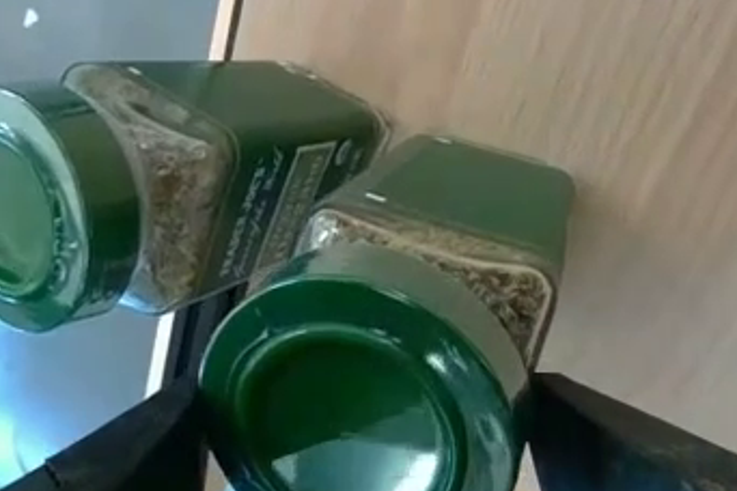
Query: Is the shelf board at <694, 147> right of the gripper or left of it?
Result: right
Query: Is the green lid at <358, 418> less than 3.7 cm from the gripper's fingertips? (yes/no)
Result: yes
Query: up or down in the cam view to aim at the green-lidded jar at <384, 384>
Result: up
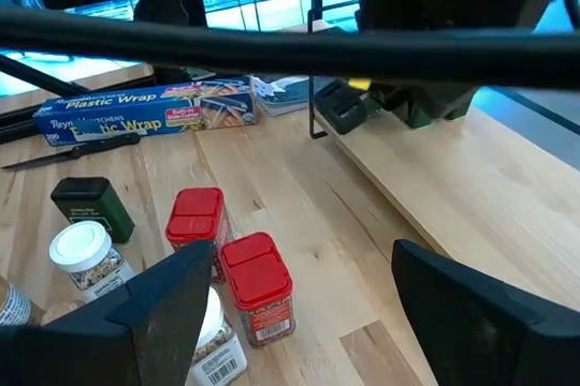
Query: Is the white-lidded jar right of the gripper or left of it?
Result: left
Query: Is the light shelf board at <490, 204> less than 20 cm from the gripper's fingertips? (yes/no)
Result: no
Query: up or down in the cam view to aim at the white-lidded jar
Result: down
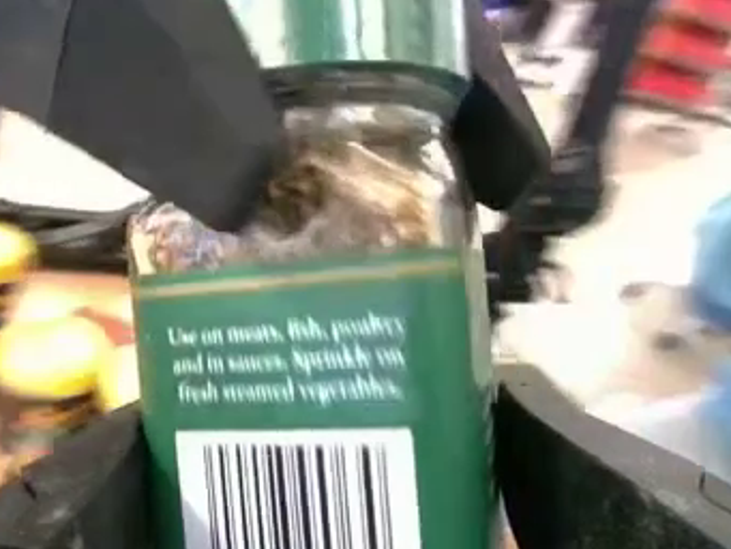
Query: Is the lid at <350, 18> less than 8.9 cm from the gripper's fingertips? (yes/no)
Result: yes
